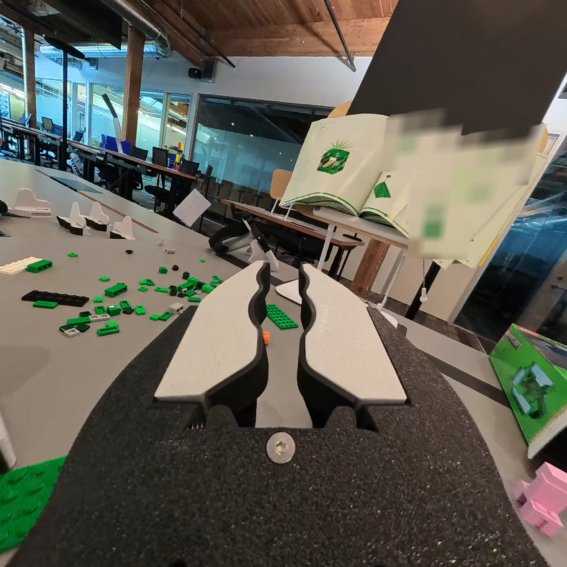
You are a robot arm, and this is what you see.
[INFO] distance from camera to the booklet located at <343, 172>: 386 mm
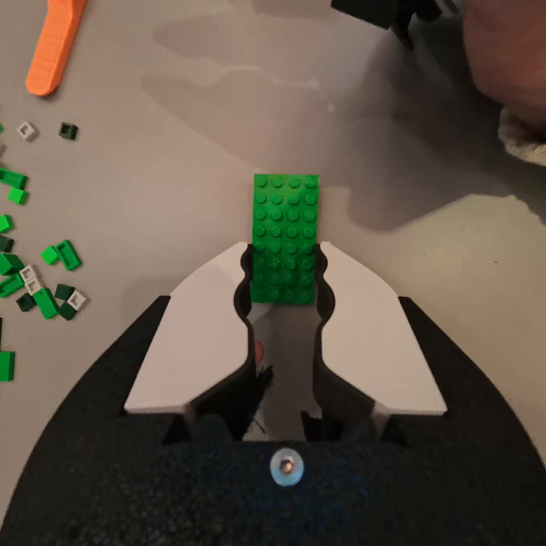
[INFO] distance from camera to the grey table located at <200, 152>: 158 mm
